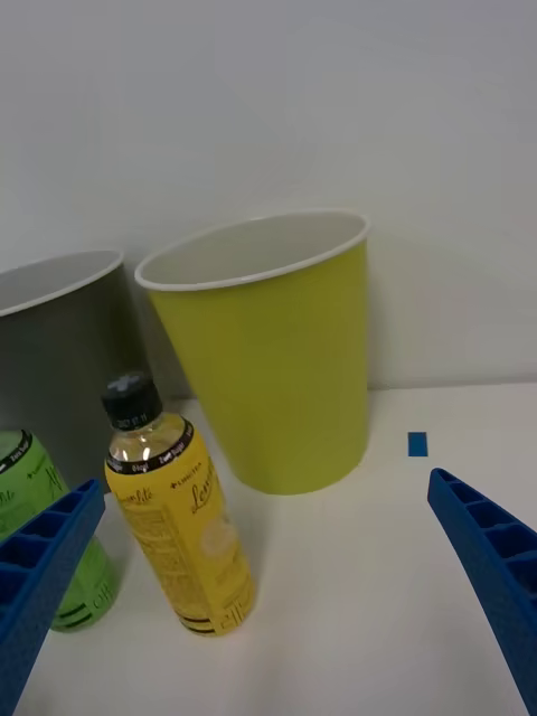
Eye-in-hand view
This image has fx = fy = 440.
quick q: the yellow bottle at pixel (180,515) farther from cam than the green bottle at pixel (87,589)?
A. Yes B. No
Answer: B.
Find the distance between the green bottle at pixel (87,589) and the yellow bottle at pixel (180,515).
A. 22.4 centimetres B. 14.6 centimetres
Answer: B.
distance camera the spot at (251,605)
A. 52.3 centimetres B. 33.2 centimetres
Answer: B.
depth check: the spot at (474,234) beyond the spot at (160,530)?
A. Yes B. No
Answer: A.
